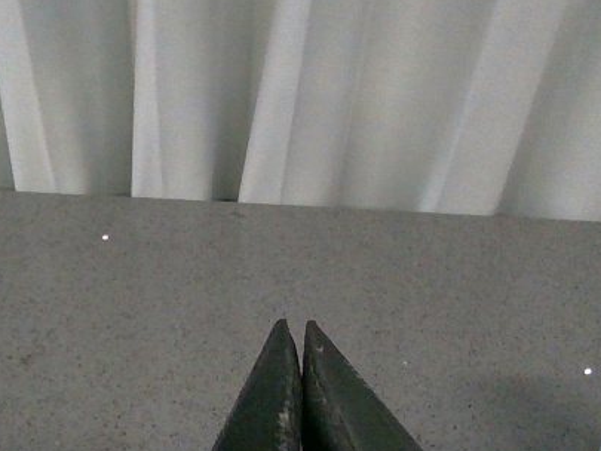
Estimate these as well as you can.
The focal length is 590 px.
Range to the surface at (408, 82)? Answer in m. Leave out the unit. Answer: 0.607
Estimate depth: the surface at (149, 55). Answer in m. Leave out the unit. Answer: 0.538
How far into the scene is the surface at (119, 80), counting from the camera? Answer in m. Leave out the unit. Answer: 0.597
Let me know the depth of the surface at (442, 15). Answer in m. Leave out the unit. Answer: 0.567
does the camera sit more than 0.4 metres from the surface at (491, 27) Answer: yes
How far off is the surface at (324, 238) from whoever took this picture? Answer in m. Leave out the unit. Answer: 0.617
